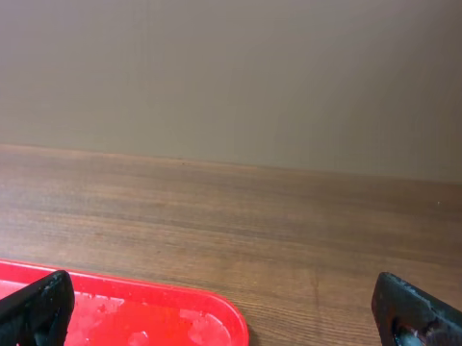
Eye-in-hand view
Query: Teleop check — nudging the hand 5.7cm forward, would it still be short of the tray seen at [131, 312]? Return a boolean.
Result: True
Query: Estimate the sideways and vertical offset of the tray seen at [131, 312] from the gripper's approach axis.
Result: It's 8.9cm left and 17.6cm down.
